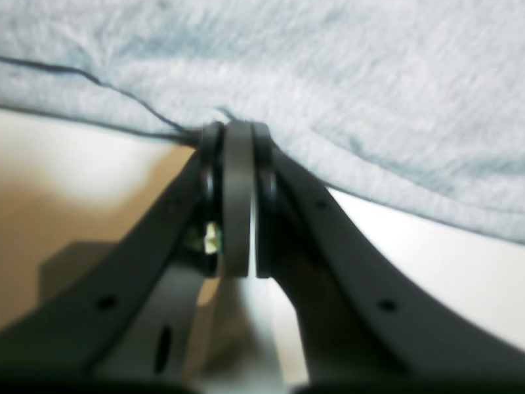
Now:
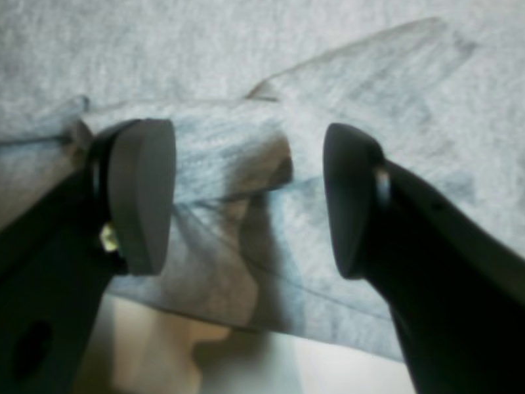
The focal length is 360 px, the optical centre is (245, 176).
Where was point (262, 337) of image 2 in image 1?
hidden
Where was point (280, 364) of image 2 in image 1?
hidden
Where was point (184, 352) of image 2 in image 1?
hidden
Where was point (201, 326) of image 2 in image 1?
hidden
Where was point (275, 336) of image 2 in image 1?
hidden
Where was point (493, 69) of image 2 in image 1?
out of view
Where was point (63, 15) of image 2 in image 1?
out of view
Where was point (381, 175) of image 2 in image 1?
on the gripper
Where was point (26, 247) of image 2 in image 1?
on the gripper
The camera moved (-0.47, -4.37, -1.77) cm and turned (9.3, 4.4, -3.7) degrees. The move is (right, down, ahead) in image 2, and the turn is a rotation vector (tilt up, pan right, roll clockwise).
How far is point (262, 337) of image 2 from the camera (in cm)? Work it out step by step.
Same point in image 1: hidden, so can't triangulate
Depth by eye ~ 14.7 cm
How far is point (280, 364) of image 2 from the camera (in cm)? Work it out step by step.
Same point in image 1: hidden, so can't triangulate
Depth by eye ~ 14.7 cm
